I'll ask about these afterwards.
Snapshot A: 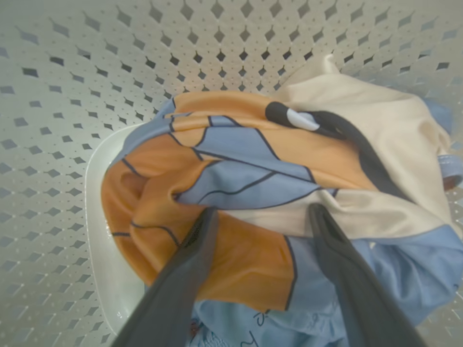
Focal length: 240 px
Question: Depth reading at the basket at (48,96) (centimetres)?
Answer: From the viewpoint of this photo, the basket at (48,96) is 11.9 centimeters away.

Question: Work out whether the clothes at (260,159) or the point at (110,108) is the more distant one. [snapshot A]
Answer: Depth comparison of the clothes at (260,159) and the point at (110,108): the farther is the point at (110,108).

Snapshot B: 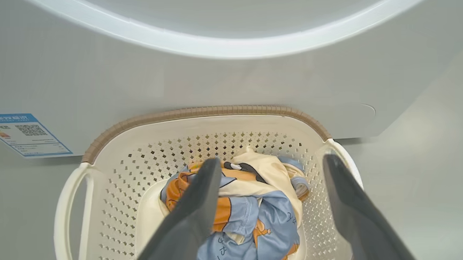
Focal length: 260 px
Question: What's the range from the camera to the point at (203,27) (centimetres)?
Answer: The depth of the point at (203,27) is 26.0 centimeters.

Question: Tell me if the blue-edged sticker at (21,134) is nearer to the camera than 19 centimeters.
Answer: No

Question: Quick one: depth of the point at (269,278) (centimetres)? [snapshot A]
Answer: The distance between the camera and the point at (269,278) comes out to 8.6 centimeters.

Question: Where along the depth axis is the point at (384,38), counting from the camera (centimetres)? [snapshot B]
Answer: The distance between the camera and the point at (384,38) comes out to 26.8 centimeters.

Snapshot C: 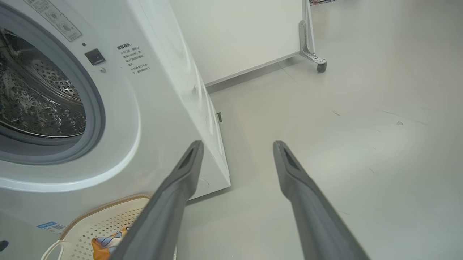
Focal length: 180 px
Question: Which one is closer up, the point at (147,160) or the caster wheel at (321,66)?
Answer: Of the caster wheel at (321,66) and the point at (147,160), the one nearer the lens is the point at (147,160).

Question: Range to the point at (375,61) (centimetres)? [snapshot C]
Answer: The camera is separated from the point at (375,61) by 83.7 centimeters.

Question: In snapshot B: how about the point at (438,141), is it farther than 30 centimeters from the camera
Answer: Yes

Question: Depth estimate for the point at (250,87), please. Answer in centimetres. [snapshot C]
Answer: The point at (250,87) sits 98.7 centimeters from the camera.

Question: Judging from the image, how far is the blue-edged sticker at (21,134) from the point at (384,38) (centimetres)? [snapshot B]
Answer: The distance from the blue-edged sticker at (21,134) to the point at (384,38) is 44.5 centimeters.

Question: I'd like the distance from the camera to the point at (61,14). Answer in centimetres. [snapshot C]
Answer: The range from the camera to the point at (61,14) is 22.4 centimeters.

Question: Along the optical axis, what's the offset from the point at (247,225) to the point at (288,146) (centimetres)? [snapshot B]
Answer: From the viewpoint, the point at (288,146) is farther than the point at (247,225) by approximately 7.8 centimeters.

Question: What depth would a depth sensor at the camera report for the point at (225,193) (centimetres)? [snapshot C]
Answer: In camera coordinates, the point at (225,193) has a depth of 55.7 centimeters.

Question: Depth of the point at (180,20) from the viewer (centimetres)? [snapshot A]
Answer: The distance between the lens and the point at (180,20) is 9.9 centimeters.

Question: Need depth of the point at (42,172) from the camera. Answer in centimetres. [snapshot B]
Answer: Relative to the camera, the point at (42,172) sits at a depth of 42.9 centimeters.

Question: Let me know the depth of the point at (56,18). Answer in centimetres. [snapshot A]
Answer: The point at (56,18) sits 8.8 centimeters from the camera.

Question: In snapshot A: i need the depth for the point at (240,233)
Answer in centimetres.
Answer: The distance between the lens and the point at (240,233) is 9.3 centimeters.

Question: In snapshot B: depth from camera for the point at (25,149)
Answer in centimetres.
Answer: The estimated depth of the point at (25,149) from the camera is 38.2 centimeters.

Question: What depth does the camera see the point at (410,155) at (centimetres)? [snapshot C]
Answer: The camera sees the point at (410,155) at a depth of 47.7 centimeters.

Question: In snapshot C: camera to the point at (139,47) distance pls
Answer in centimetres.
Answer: Seen from the camera, the point at (139,47) lies at a depth of 26.1 centimeters.

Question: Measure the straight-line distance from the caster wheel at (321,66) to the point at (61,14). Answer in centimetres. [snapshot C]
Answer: The estimated distance from the point at (61,14) to the caster wheel at (321,66) is 95.9 centimeters.

